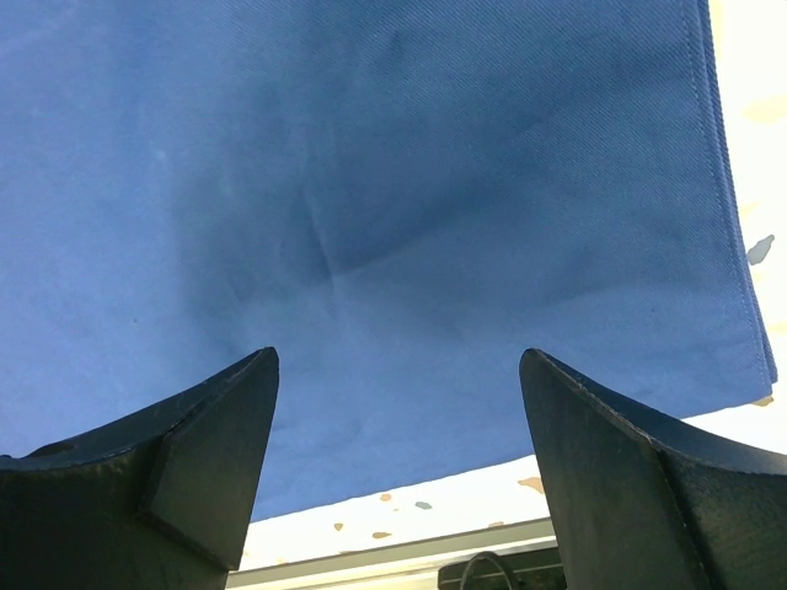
Operator: How much more must the gripper move forward for its fingers to be level with the cloth at 369,184?
1. 68 mm
2. 36 mm
Robot: 2.
Operator: Tell me the sideways offset of the cloth at 369,184 relative to the end effector.
Robot: 9 mm left
